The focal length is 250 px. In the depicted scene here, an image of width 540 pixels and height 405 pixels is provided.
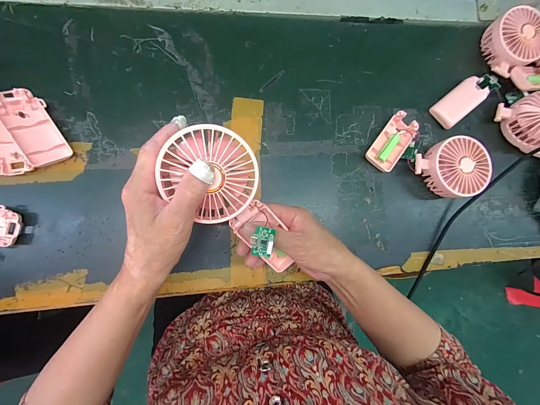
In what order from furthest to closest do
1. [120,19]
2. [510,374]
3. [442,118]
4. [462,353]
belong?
[510,374], [442,118], [120,19], [462,353]

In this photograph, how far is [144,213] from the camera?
0.20 m

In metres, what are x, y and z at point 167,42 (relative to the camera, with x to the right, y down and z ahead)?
(-0.147, -0.227, 0.354)

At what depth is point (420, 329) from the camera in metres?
0.29

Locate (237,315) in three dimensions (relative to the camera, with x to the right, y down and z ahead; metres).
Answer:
(-0.046, 0.160, 0.352)

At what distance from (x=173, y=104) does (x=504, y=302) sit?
1.81 metres

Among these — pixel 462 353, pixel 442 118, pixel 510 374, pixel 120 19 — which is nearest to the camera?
pixel 462 353

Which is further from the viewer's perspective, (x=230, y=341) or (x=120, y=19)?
(x=120, y=19)

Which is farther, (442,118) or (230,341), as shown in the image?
(442,118)

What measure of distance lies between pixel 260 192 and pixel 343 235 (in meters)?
0.14

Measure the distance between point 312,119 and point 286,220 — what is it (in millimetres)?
181

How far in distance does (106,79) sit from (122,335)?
0.32 metres

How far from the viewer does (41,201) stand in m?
0.32

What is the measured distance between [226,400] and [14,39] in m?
0.50

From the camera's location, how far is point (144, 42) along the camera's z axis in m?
0.35

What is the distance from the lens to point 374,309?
0.28 metres

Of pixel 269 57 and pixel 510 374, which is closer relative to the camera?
pixel 269 57

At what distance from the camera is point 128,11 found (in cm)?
34.5

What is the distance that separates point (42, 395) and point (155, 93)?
1.140 feet

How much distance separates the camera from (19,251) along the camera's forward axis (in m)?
0.31

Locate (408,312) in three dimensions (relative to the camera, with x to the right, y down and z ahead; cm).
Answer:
(16.2, 12.9, 29.1)

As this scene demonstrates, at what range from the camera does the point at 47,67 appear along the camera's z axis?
0.33 m

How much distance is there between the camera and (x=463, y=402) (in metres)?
0.22
